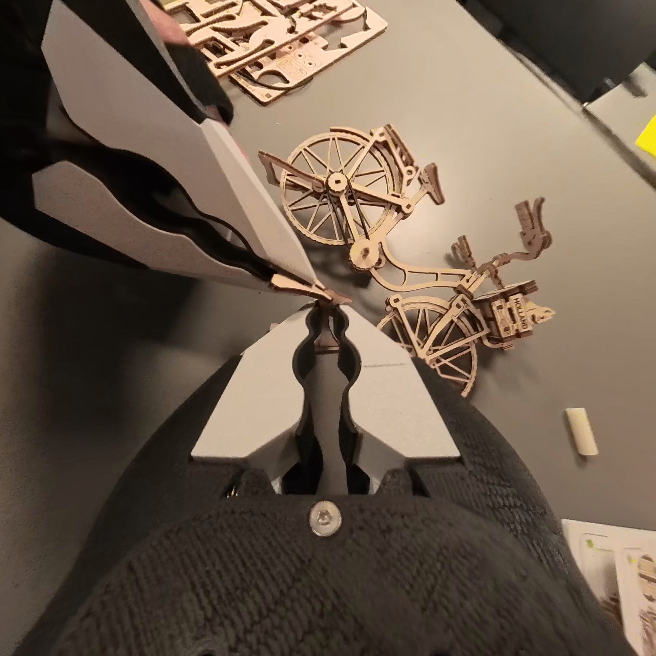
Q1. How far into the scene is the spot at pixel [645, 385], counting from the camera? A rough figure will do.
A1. 8 in

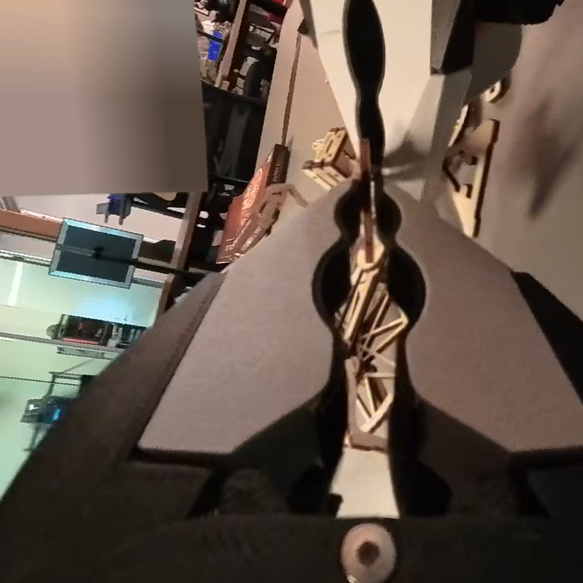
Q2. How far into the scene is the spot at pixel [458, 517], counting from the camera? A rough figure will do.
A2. 2 in

